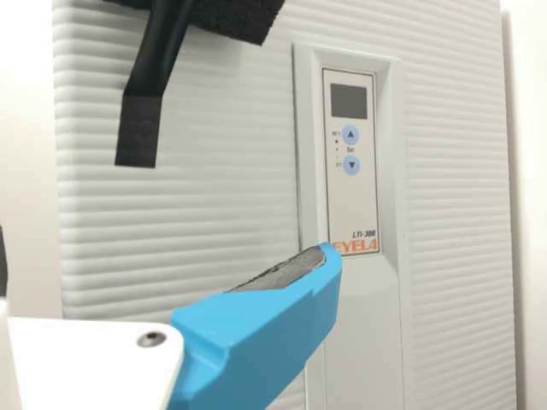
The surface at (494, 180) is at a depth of 204 millimeters.
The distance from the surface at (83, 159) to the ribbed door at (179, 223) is 41 millimeters.
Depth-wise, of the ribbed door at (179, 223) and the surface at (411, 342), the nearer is the ribbed door at (179, 223).
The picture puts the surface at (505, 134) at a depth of 207 millimeters.
